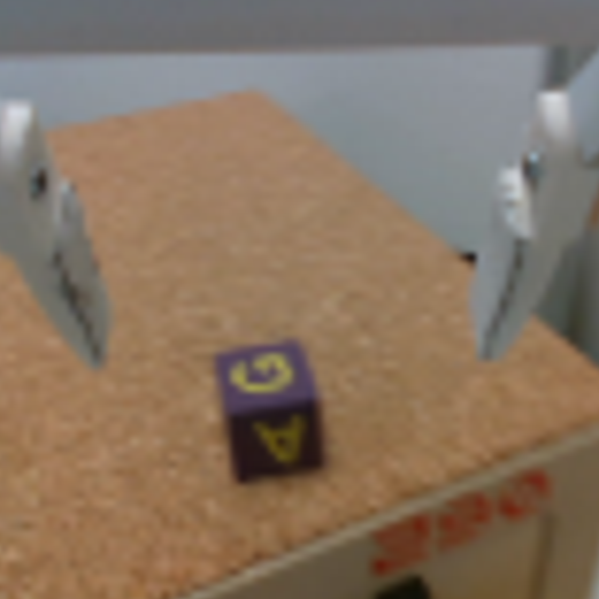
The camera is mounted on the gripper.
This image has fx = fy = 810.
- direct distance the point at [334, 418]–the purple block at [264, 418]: 0.049 m
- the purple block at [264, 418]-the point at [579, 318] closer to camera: the purple block at [264, 418]
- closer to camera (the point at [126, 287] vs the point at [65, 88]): the point at [126, 287]
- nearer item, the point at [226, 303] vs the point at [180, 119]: the point at [226, 303]
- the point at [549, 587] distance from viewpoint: 0.366 m
